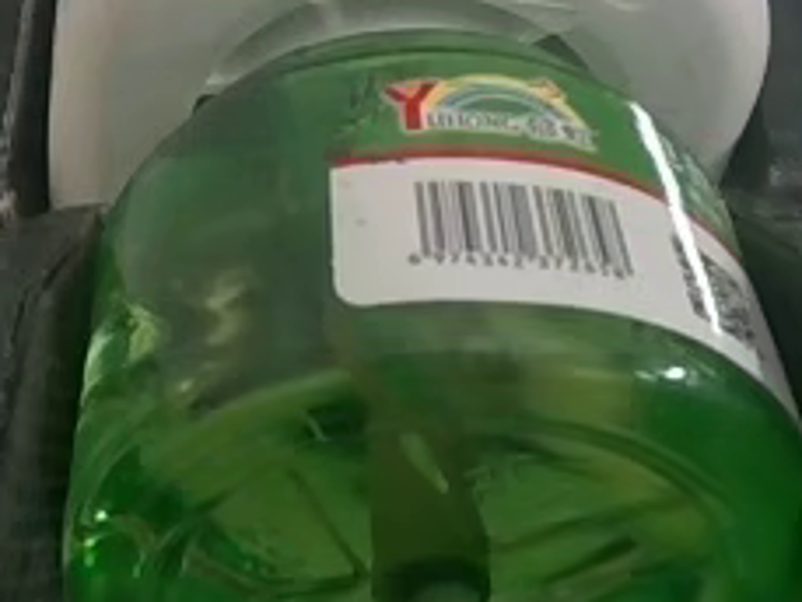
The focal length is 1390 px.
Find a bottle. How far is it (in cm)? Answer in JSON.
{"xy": [443, 372], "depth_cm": 6.8}
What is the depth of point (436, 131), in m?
0.079
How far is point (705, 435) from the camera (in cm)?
7.0
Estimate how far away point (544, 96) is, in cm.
8.2
